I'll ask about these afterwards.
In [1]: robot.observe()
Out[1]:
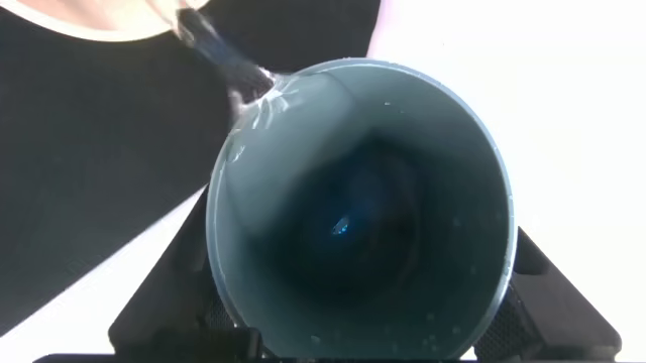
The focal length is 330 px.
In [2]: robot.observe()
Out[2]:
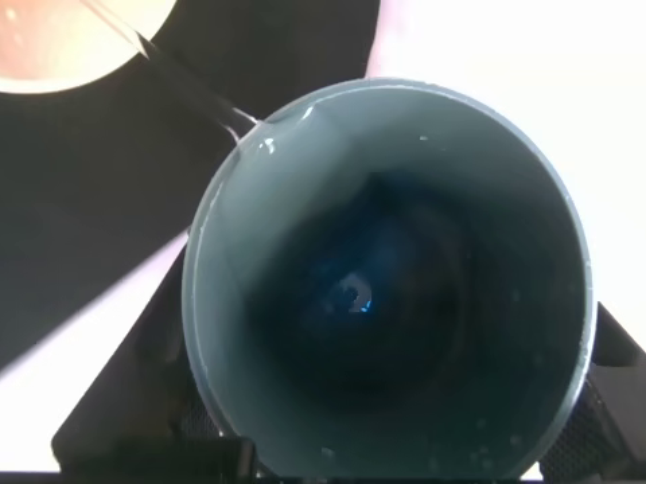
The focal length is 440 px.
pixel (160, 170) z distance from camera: 13.1 inches
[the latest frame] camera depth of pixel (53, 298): 12.8 inches
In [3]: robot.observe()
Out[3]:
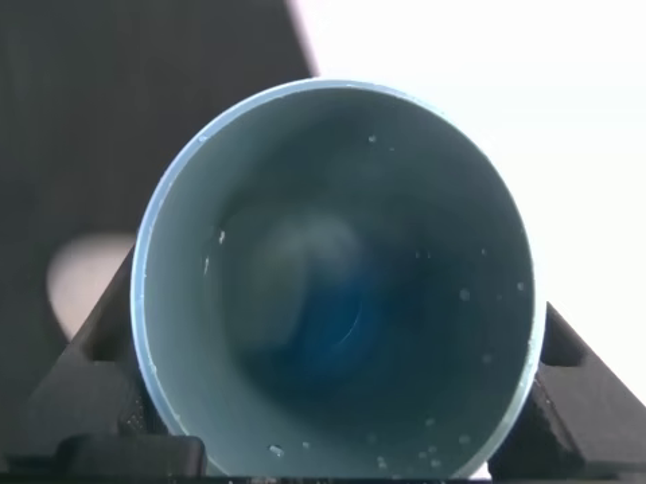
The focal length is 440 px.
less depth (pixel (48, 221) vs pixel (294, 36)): pixel (48, 221)
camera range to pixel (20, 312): 9.8 inches
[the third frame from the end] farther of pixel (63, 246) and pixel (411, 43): pixel (411, 43)
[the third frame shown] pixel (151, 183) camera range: 12.0 inches
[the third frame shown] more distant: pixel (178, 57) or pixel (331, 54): pixel (331, 54)
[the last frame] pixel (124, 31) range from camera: 10.8 inches
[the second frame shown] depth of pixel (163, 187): 13.6 inches
